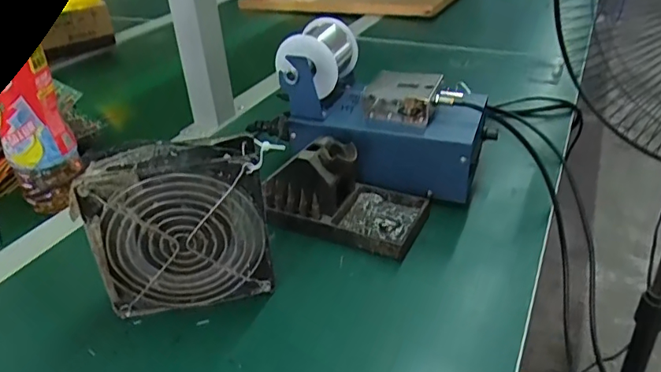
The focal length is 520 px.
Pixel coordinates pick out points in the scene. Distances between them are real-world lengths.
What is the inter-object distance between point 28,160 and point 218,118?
9.05 inches

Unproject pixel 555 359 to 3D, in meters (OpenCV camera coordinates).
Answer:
(0.536, 0.415, 1.248)

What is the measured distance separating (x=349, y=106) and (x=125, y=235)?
10.62 inches

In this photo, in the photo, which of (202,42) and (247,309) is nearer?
(247,309)

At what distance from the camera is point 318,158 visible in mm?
449

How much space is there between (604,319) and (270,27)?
3.691 ft

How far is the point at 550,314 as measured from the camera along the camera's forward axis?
1.243 m

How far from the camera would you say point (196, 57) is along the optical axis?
2.055 feet

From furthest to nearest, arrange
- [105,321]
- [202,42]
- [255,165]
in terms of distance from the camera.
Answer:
[202,42], [105,321], [255,165]

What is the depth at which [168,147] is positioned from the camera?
1.180ft

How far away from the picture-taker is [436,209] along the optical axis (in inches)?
19.10

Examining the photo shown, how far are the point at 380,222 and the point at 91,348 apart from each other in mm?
248

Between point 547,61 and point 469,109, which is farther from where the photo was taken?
point 547,61

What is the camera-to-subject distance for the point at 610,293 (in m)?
1.449

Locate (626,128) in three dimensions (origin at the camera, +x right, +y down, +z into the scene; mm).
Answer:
(346, -67, 613)

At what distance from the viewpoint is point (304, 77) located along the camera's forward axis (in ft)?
1.602

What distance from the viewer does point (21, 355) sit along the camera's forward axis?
14.26 inches

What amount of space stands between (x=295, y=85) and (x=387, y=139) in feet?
0.329

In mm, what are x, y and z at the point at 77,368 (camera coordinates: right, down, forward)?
(-170, 123, 350)

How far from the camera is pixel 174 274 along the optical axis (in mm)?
379

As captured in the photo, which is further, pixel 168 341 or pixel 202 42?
pixel 202 42

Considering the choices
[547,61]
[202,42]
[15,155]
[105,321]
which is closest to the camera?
[105,321]

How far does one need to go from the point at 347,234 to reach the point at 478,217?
0.457ft
